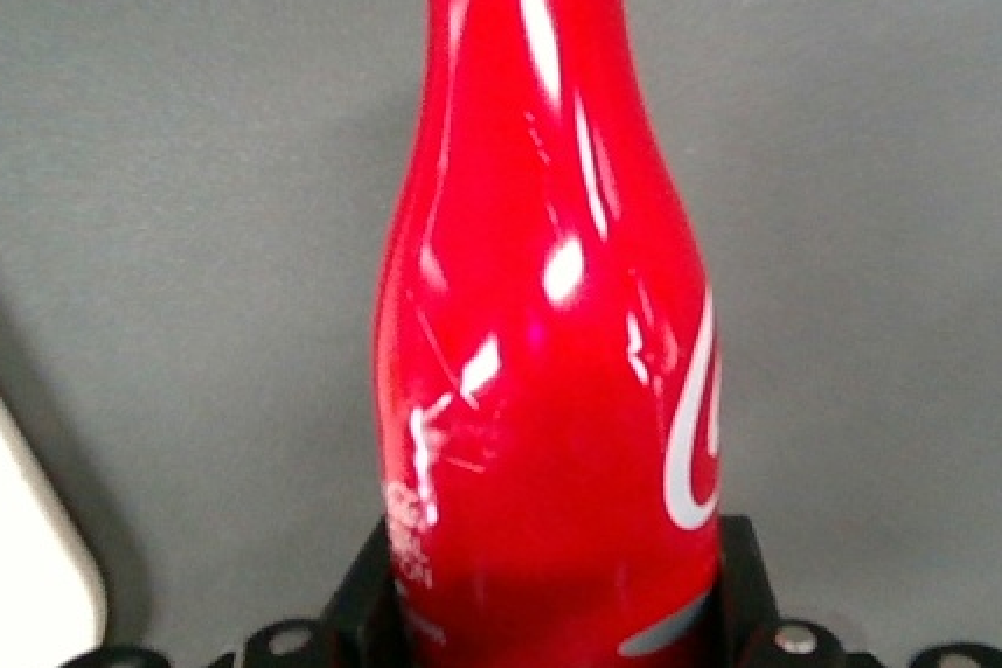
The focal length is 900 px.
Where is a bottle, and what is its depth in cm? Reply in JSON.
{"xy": [545, 360], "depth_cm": 10.8}
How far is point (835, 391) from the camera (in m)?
0.258
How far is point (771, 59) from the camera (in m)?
0.245
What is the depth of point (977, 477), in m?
0.264
